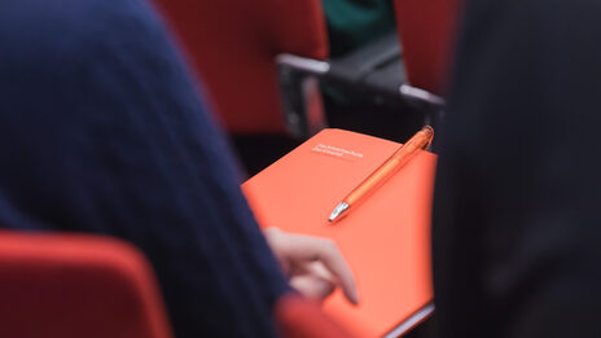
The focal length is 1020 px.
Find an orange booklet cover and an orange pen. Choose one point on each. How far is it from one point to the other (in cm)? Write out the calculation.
Orange booklet cover: at (364, 228), depth ≈ 95.1 cm
Orange pen: at (384, 171), depth ≈ 99.9 cm
Gap in the image plane ≈ 5.8 cm
Depth gap = 99.9 - 95.1 = 4.8 cm
Straight-line distance = √(gap in the image plane² + depth gap²) = √(5.8² + 4.8²) = 7.5 cm
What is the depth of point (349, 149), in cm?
105.9
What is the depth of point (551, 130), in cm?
61.4
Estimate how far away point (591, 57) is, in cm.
61.1
